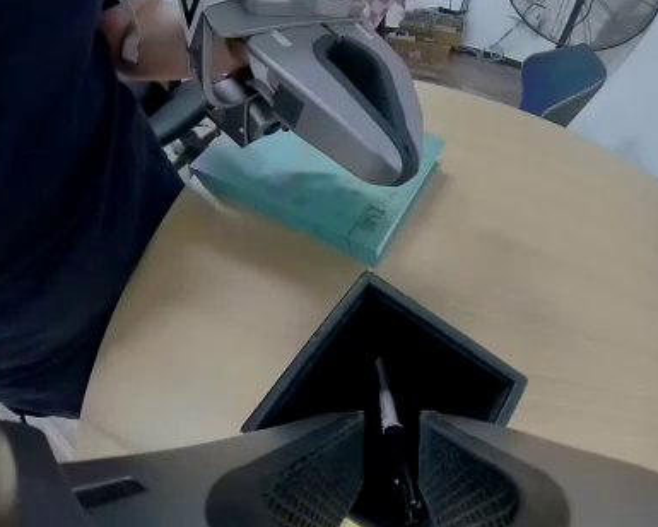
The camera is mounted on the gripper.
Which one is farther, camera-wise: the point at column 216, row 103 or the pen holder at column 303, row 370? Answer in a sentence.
Given the point at column 216, row 103 and the pen holder at column 303, row 370, the farther one from the lens is the point at column 216, row 103.
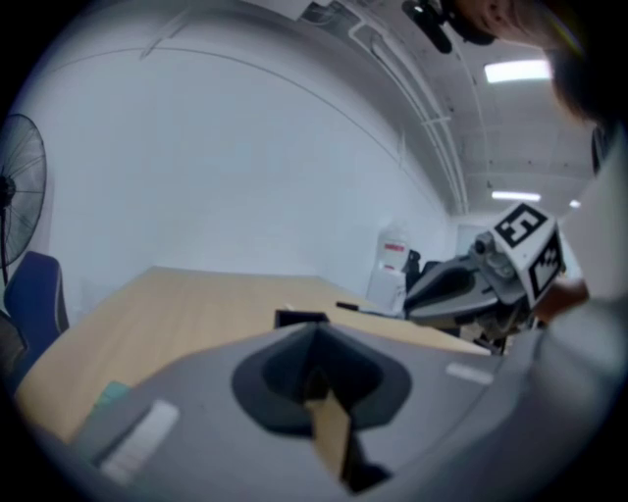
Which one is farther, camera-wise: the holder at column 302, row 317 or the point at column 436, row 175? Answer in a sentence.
Given the holder at column 302, row 317 and the point at column 436, row 175, the farther one from the lens is the point at column 436, row 175.
